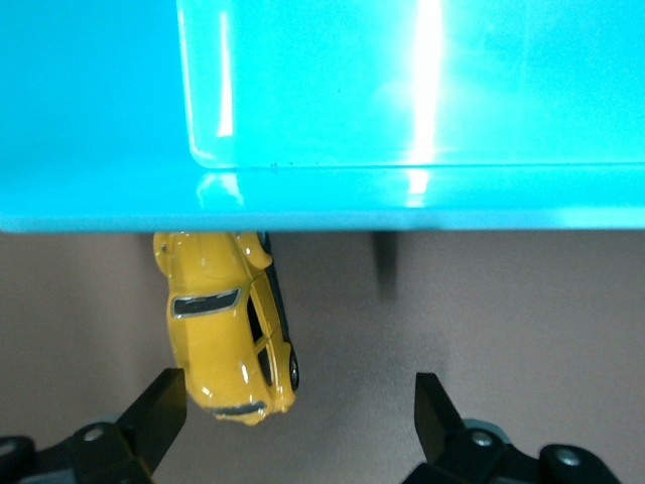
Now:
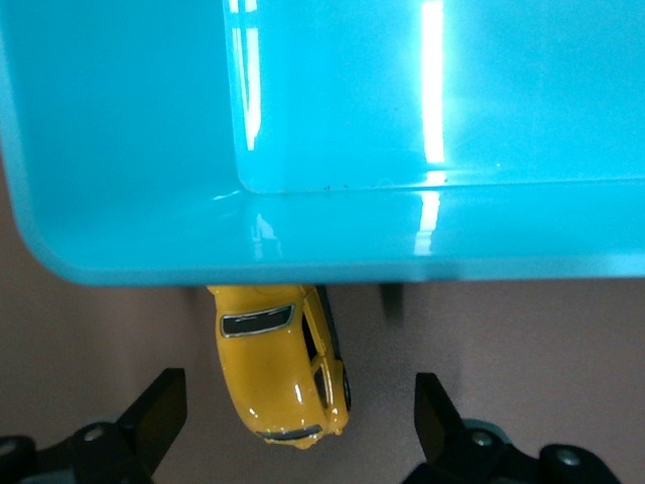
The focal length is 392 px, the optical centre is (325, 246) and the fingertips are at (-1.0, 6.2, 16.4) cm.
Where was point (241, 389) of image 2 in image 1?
[189, 367]
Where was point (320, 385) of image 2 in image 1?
[265, 365]
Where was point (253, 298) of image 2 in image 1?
[203, 282]
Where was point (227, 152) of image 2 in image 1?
[180, 131]
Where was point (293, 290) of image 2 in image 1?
[241, 275]
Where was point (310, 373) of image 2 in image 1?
[254, 353]
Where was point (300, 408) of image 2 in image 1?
[246, 386]
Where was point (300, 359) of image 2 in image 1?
[244, 340]
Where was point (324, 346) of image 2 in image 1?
[269, 328]
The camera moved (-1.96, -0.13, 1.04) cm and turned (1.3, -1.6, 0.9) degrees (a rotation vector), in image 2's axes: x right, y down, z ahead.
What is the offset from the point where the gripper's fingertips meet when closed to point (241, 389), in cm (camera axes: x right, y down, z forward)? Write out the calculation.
In image 1: (189, 367)
Lens distortion: small
Corrected for the turn = (189, 367) rotated by (-1.3, 1.6, -0.9) degrees = (202, 378)
Parallax in x = 202 - 241 = -39 px
Pixels from centre = 202 - 325 = -123 px
Depth = (focal length · move right - pixels from centre · move ahead) / parallax = (392 · (-1.96) - (-123) · 1.04) / (-39) = (-768.32 - (-127.92)) / (-39) = -640.4 / (-39) = 16.4 cm
Right of the camera = (x - centre x) · depth / focal length = (241 - 325) · 16.4 / 392 = -3.5 cm
Down from the camera = (y - centre y) · depth / focal length = (389 - 246) · 16.4 / 392 = 6.0 cm
Offset = (right, down, depth) - fingertips = (-3.5, 6.0, 16.4) - (-1.0, 6.2, 16.4) = (-2.5, -0.2, 0.0) cm
Would closing now pinch that exact spot? maybe
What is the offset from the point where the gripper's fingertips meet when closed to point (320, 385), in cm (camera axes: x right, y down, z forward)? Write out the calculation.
In image 1: (265, 365)
Lens distortion: small
Corrected for the turn = (265, 365) rotated by (-1.3, 1.6, -0.9) degrees = (278, 375)
Parallax in x = 278 - 320 = -42 px
Pixels from centre = 278 - 325 = -47 px
Depth = (focal length · move right - pixels from centre · move ahead) / parallax = (392 · (-1.96) - (-47) · 1.04) / (-42) = (-768.32 - (-48.88)) / (-42) = -719.44 / (-42) = 17.1 cm
Right of the camera = (x - centre x) · depth / focal length = (320 - 325) · 17.1 / 392 = -0.2 cm
Down from the camera = (y - centre y) · depth / focal length = (385 - 246) · 17.1 / 392 = 6.1 cm
Offset = (right, down, depth) - fingertips = (-0.2, 6.1, 17.1) - (-1.0, 6.2, 16.4) = (0.8, -0.1, 0.7) cm
Would closing now pinch that exact spot? maybe
